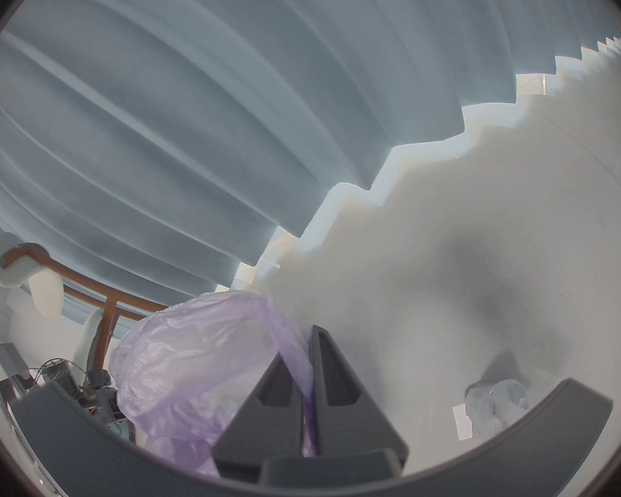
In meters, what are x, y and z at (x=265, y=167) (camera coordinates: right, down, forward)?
(-0.093, -0.164, 0.357)

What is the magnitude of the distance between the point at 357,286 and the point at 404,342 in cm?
12.7

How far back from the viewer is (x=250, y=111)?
0.293 m

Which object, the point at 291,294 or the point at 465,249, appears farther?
the point at 291,294

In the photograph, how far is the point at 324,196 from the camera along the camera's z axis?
0.458 meters

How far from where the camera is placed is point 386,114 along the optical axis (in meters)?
0.298

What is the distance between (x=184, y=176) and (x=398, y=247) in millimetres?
482

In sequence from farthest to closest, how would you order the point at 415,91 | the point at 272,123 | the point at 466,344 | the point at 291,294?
1. the point at 291,294
2. the point at 272,123
3. the point at 415,91
4. the point at 466,344

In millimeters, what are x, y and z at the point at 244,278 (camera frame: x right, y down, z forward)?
(-243, 111, 664)

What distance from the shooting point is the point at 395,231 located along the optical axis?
1.078 feet

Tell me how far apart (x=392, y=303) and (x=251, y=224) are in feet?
1.333

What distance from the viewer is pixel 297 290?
1.458 ft

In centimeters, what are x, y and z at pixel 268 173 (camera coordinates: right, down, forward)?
(-8.7, -15.6, 36.6)

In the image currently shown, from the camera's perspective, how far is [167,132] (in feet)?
0.762

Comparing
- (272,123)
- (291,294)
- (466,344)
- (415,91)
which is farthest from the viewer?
(291,294)

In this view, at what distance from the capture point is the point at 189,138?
25.9 centimetres

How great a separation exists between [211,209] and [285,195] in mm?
195

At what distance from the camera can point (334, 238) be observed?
0.430 m

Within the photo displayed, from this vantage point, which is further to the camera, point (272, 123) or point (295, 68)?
point (272, 123)

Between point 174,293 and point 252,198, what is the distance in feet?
2.172

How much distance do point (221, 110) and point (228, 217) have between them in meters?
0.264

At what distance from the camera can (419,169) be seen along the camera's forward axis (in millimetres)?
332
